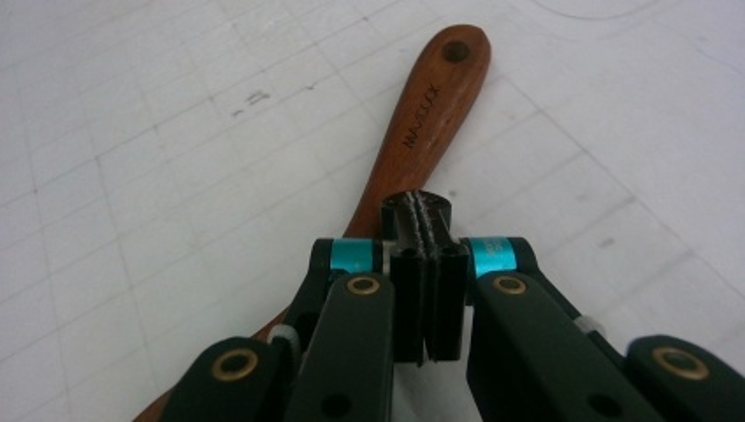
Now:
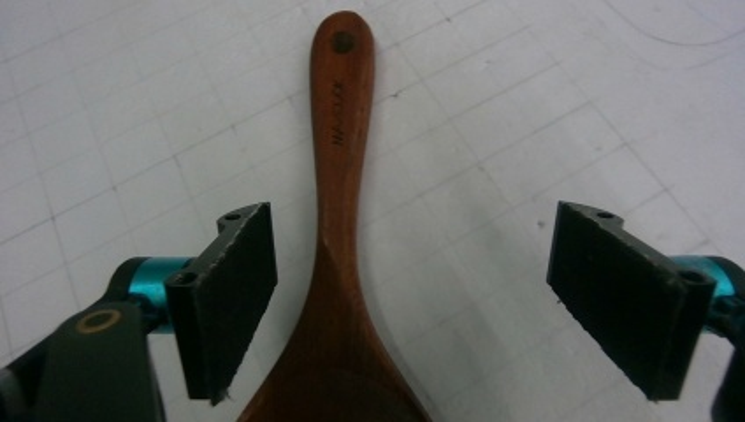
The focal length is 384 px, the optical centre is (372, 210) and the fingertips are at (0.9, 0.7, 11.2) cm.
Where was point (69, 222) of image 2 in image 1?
out of view
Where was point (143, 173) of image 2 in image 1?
[64, 175]
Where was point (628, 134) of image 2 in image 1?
[542, 101]
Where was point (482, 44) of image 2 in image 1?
[396, 36]
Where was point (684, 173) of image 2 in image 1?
[603, 133]
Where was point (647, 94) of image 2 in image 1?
[560, 64]
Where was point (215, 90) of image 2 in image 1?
[143, 97]
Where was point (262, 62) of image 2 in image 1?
[191, 69]
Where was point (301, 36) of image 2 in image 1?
[228, 44]
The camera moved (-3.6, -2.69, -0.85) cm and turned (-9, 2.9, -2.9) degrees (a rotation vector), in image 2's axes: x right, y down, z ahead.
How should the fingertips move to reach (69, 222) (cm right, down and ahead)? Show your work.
Same point in image 1: out of view, so can't triangulate
Estimated depth ≈ 13.6 cm
Right of the camera ≈ -10.9 cm
Down from the camera ≈ 0.4 cm
Offset = (right, down, depth) - fingertips = (-10.9, 0.4, 13.6) - (0.9, 0.7, 11.2) = (-11.8, -0.3, 2.4) cm
Between the fingers? no
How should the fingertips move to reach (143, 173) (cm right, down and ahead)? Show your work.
Same point in image 1: (64, 175)
Lens distortion: small
Without the rotation = (64, 175) rotated by (9, -2.9, 2.9) degrees = (24, 92)
Parallax in x = 24 - 143 = -119 px
Pixels from centre = 24 - 372 = -348 px
Depth = (focal length × move right - pixels from centre × move ahead) / parallax = (384 × (-3.6) - (-348) × (-0.85)) / (-119) = (-1382.4 - 295.8) / (-119) = -1678.2 / (-119) = 14.1 cm
Right of the camera = (x - centre x) × depth / focal length = (143 - 372) × 14.1 / 384 = -8.4 cm
Down from the camera = (y - centre y) × depth / focal length = (173 - 210) × 14.1 / 384 = -1.4 cm
Offset = (right, down, depth) - fingertips = (-8.4, -1.4, 14.1) - (0.9, 0.7, 11.2) = (-9.3, -2.1, 2.9) cm
Between the fingers? no
